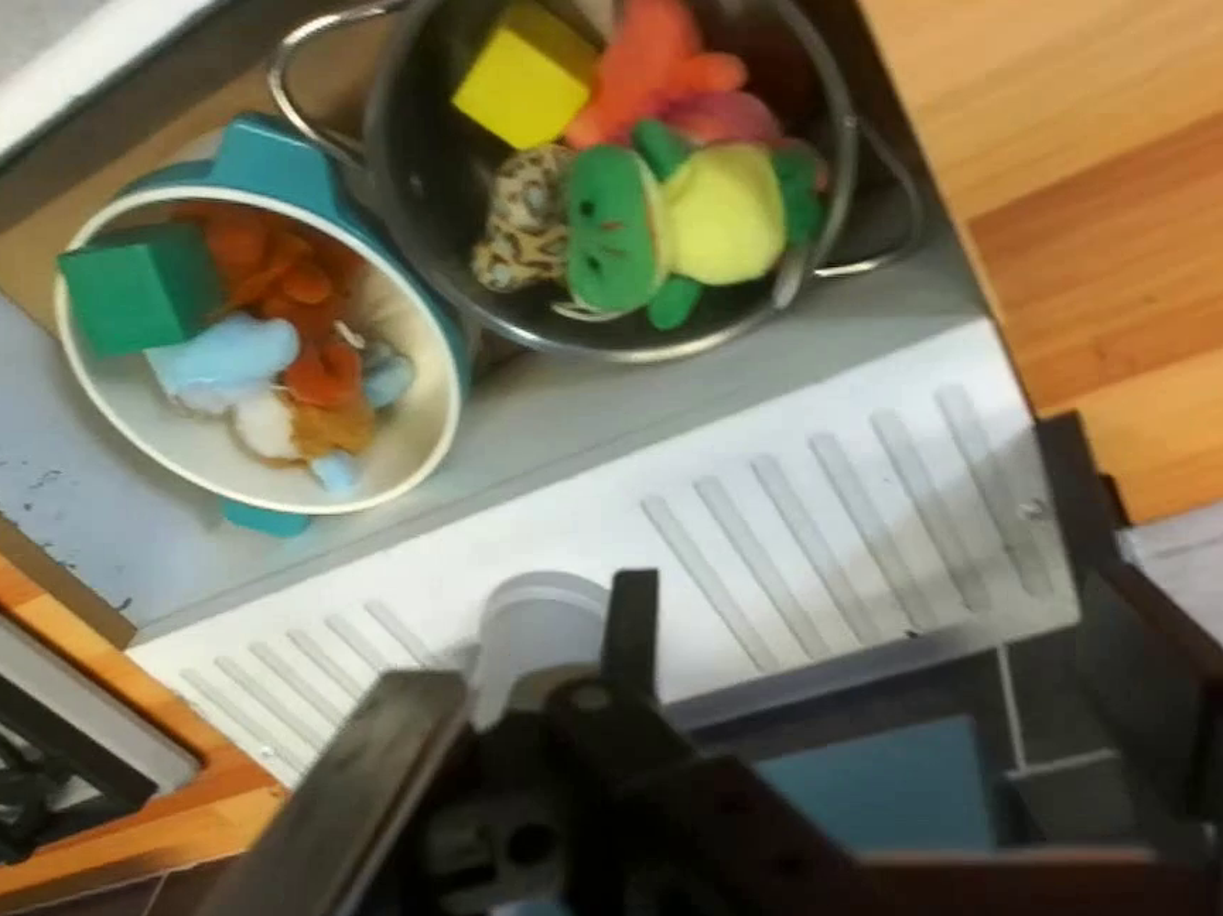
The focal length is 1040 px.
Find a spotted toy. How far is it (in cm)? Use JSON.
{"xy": [528, 214], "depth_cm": 29.5}
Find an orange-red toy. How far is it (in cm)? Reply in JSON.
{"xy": [646, 62], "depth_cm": 28.6}
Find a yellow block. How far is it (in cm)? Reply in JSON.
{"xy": [528, 77], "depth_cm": 29.3}
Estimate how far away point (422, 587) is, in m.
0.35
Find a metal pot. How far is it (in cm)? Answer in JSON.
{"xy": [431, 214], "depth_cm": 30.1}
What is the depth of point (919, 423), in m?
0.28
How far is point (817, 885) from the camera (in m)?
0.08
